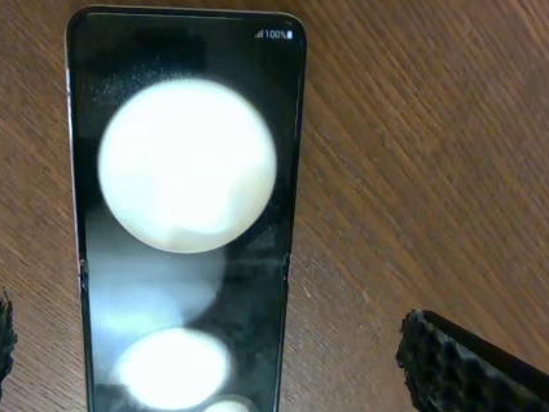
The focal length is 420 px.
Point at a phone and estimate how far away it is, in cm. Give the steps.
Position in the image: (184, 77)
Edge pixels: (75, 210), (293, 210)
Size in the image = 293 - 75 = 218 px
True size ≈ 7.3 cm
Depth = focal length · true size / size in the image = 420 · 7.3 / 218 = 14.1 cm
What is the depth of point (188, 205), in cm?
13.8
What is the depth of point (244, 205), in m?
0.141
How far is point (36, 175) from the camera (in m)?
0.141
